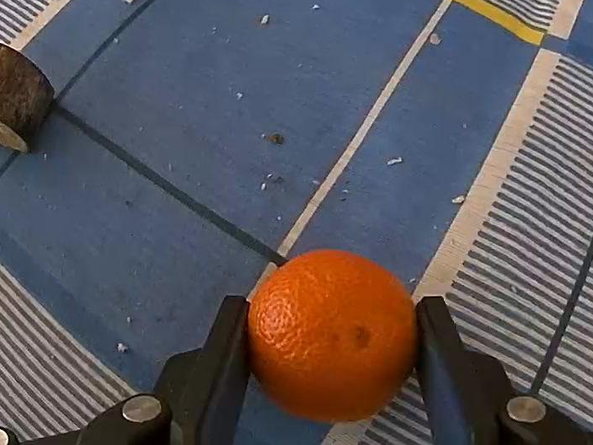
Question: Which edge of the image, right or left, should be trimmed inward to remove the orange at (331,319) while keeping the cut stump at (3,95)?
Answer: Right.

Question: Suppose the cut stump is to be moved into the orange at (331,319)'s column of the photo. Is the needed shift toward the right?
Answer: Yes.

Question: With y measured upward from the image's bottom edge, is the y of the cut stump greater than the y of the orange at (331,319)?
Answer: Yes.

